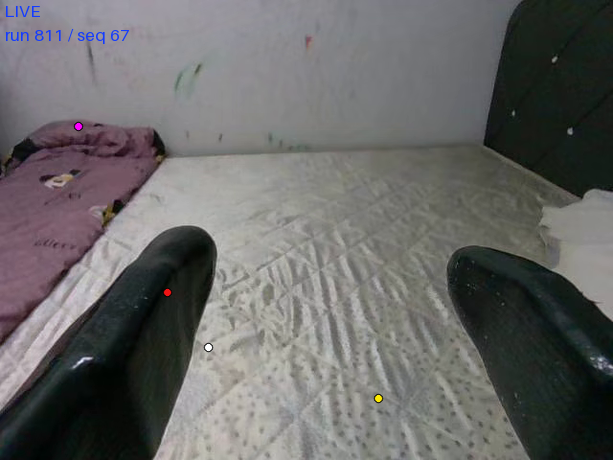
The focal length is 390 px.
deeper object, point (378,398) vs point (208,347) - point (208,347)
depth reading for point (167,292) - 7.2 cm
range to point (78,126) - 132.1 cm
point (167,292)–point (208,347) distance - 57.8 cm
